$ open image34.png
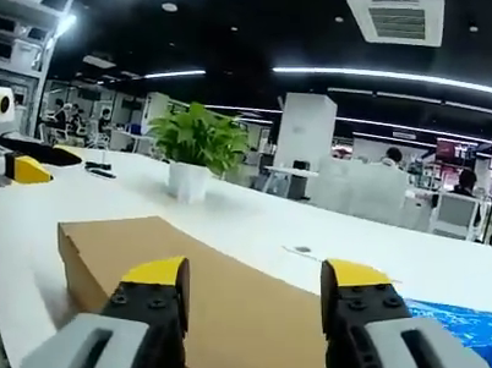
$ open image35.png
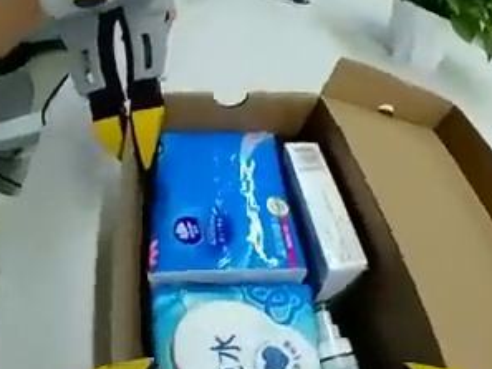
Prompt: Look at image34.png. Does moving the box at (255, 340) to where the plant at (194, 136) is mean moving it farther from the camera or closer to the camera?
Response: farther

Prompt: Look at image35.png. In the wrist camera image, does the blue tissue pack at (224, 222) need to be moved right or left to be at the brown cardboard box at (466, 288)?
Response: right

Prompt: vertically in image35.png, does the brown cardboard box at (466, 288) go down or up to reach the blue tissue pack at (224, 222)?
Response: up

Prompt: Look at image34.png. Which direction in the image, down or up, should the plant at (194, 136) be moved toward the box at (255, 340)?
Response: down

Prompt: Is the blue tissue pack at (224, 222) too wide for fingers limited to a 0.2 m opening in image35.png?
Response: no

